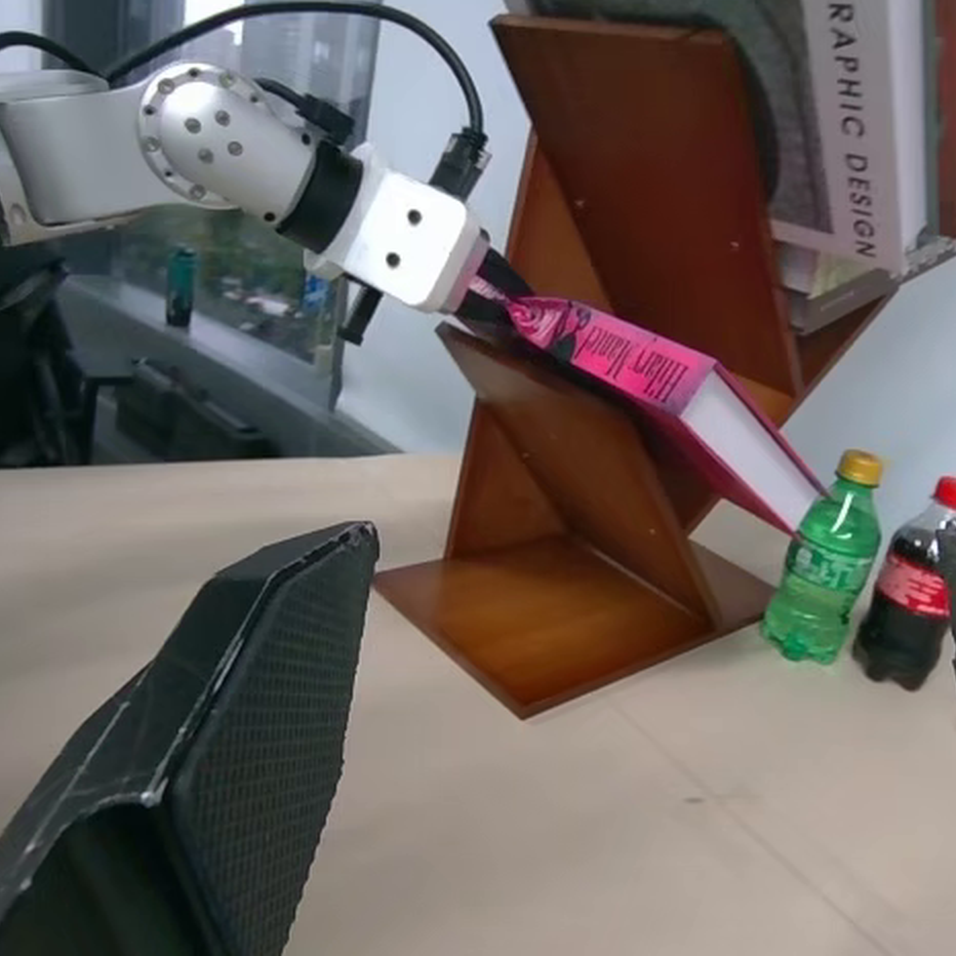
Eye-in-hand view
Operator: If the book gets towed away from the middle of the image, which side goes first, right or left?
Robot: Right
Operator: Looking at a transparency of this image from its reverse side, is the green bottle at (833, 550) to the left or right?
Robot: Left
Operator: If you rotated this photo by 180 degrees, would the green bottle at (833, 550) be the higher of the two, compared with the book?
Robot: Yes
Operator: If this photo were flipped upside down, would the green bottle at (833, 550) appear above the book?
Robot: Yes
